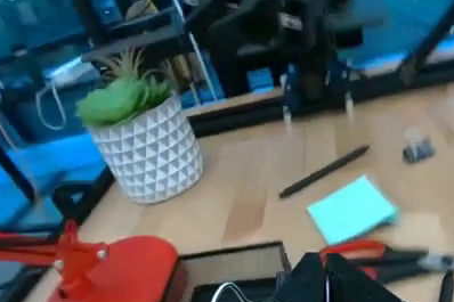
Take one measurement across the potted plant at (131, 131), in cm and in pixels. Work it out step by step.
Real size ≈ 12.4 cm
Edges: (100, 151), (179, 103)
Size in the image = √((179 - 100)² + (151 - 103)²) = 92 px
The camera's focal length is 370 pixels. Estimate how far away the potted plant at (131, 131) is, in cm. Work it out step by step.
Distance from the camera = focal length × real size / size in the image = 370 × 12.4 / 92 = 49.9 cm
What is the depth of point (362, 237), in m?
0.372
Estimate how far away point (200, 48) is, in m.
0.926
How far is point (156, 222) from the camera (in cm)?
49.7
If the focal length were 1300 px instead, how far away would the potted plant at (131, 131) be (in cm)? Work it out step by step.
Distance from the camera = focal length × real size / size in the image = 1300 × 12.4 / 92 = 175.2 cm
